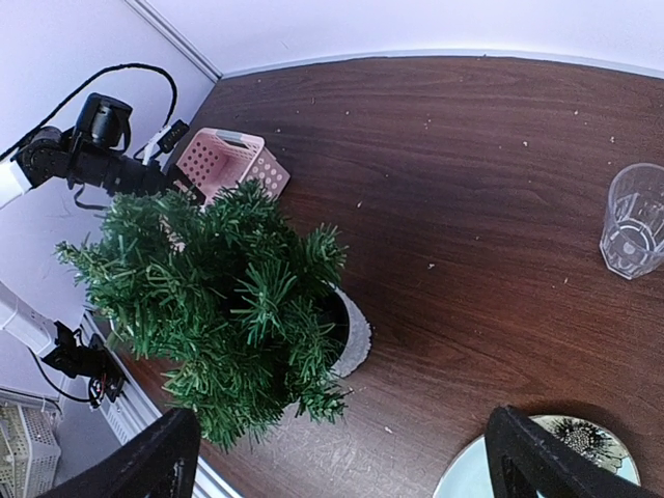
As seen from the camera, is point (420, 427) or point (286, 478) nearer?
point (420, 427)

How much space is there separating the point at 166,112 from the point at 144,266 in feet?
2.635

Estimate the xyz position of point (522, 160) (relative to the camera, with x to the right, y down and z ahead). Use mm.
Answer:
(216, -100, 364)

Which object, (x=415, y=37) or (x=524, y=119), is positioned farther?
(x=415, y=37)

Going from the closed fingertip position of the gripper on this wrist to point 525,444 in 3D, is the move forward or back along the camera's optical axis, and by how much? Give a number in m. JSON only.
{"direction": "back", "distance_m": 0.019}

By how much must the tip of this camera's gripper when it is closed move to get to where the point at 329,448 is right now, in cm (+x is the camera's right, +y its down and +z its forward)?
(-1.0, 16.8, 25.2)

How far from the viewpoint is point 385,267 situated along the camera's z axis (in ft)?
1.314

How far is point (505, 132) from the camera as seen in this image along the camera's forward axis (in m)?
0.388

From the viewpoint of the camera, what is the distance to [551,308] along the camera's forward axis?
294 mm

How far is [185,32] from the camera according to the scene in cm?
73.1

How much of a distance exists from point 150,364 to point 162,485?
1.833ft

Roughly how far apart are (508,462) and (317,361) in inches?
5.65

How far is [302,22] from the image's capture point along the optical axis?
58.4cm

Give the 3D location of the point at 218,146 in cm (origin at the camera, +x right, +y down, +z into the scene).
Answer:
(-21.9, -18.4, 60.9)

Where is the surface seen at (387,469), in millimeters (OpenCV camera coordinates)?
(51, 227, 307)

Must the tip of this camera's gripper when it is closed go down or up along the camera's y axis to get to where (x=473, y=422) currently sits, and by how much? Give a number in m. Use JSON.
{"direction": "down", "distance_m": 0.113}

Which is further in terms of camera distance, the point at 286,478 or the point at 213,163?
the point at 213,163

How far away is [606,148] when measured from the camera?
31.5 centimetres

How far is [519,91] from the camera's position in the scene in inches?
15.71

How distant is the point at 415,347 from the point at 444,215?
0.151 metres

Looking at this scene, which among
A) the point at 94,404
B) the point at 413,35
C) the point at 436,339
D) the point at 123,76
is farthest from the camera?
the point at 123,76

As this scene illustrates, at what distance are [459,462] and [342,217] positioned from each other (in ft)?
1.048

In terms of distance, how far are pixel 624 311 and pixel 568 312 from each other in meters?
0.060

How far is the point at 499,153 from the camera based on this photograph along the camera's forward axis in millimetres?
383

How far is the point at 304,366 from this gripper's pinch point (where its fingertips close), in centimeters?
12.3

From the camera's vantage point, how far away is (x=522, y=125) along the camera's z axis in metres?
0.380

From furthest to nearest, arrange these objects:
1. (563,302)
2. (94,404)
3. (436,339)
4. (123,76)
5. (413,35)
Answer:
(123,76), (94,404), (413,35), (436,339), (563,302)
